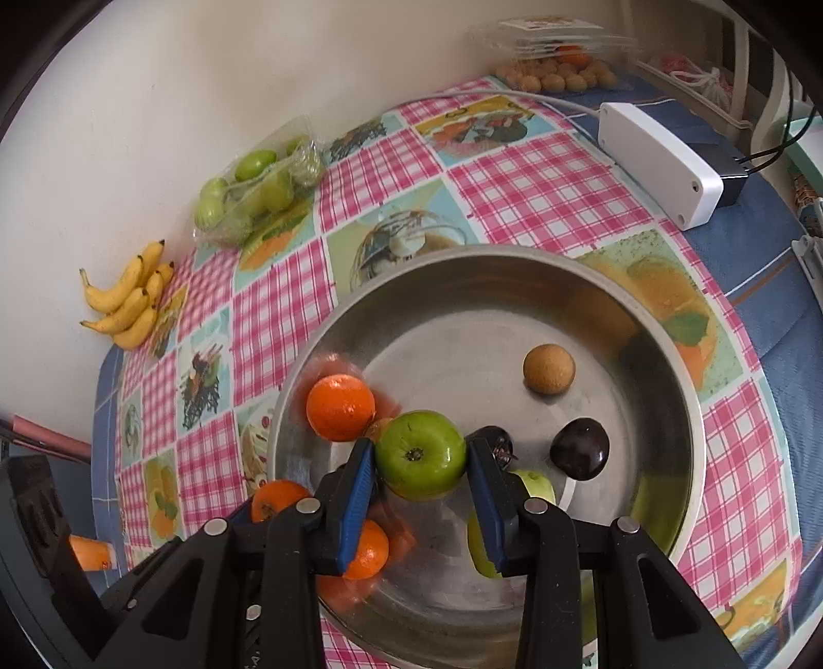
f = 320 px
What's the distance to the green fruit at 421,451 from the camera position? (Unit: cm) Format: JSON
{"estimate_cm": 11.1}
Which one's nearer, the green apple at 538,486 or the bowl? Format: JSON
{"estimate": "green apple"}
How wide do my fingers need to spread to hold the green fruit at 421,451? (Unit: cm) Format: JSON
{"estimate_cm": 3.4}
